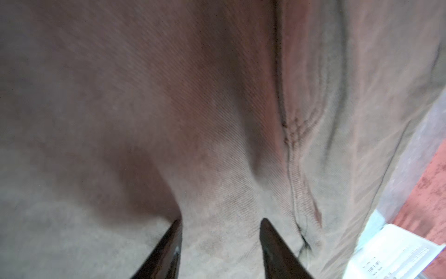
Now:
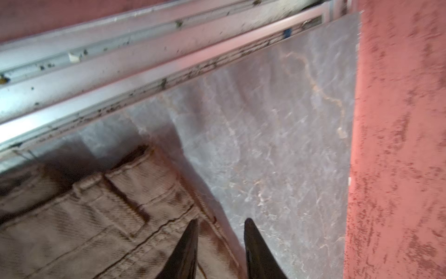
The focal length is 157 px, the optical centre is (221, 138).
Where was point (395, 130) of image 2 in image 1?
out of view
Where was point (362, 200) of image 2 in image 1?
out of view
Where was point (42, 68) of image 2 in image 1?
out of view
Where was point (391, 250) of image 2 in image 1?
out of view
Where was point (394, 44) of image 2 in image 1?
out of view
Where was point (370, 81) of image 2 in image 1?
out of view
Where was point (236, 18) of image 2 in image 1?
out of view
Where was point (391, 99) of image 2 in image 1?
out of view
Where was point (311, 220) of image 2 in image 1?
out of view
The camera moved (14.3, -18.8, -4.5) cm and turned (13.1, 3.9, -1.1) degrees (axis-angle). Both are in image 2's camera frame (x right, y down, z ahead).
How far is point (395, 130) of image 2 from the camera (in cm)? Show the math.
In image 1: out of view, so can't triangulate
Estimated depth ≈ 23.9 cm
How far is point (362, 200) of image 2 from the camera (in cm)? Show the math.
In image 1: out of view, so can't triangulate
Estimated depth ≈ 34.0 cm
